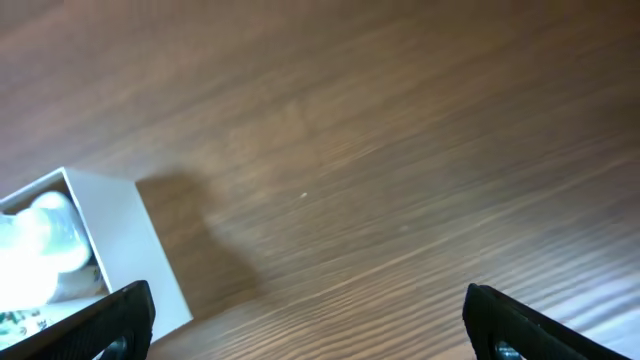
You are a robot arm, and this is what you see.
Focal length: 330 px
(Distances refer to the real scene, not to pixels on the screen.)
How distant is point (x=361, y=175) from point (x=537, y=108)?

21.5 cm

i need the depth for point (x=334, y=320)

35.5 cm

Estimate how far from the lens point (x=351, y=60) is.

40.1 cm

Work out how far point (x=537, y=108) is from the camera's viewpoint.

36.8 cm

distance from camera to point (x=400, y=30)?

40.0 cm

